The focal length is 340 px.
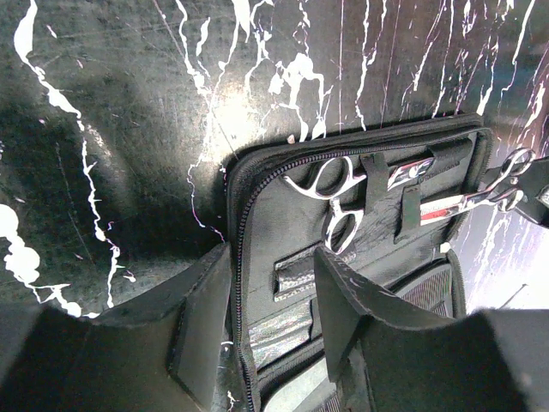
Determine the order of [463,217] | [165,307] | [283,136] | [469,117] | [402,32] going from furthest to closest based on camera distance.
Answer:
[463,217], [469,117], [402,32], [283,136], [165,307]

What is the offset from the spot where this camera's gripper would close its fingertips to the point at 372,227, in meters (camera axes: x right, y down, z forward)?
(0.062, -0.008, 0.057)

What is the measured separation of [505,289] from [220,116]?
597 millimetres

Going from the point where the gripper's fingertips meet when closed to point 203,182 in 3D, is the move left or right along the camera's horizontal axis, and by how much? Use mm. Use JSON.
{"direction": "left", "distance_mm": 27}

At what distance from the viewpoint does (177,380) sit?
73 millimetres

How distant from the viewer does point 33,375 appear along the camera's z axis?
35 millimetres

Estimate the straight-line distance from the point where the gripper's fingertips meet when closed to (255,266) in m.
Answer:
0.015

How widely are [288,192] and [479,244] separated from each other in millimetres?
320

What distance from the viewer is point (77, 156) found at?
0.103 metres

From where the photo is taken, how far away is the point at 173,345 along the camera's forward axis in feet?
0.231

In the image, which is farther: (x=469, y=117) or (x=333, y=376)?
(x=469, y=117)

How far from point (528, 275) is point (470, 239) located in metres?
0.392

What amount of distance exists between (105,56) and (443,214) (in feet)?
0.769

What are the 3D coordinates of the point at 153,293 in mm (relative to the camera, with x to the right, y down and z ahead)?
(-33, 22, 89)

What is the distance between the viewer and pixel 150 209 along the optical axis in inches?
4.87

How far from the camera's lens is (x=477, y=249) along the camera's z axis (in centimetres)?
37.7

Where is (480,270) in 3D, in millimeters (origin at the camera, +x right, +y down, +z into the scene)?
(258, 78, 418)

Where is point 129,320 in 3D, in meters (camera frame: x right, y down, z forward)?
(-0.029, 0.022, 0.065)

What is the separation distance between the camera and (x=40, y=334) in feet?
0.117

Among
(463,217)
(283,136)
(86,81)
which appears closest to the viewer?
(86,81)

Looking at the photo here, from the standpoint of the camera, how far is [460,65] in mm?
218

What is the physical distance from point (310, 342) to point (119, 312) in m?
0.158

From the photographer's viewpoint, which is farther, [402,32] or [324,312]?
[402,32]

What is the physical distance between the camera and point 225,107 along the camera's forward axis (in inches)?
5.02

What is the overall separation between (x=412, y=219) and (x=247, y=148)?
139mm

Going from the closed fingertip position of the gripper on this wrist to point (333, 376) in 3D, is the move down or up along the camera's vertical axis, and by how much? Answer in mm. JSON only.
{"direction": "down", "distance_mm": 34}

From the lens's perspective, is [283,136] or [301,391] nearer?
[283,136]
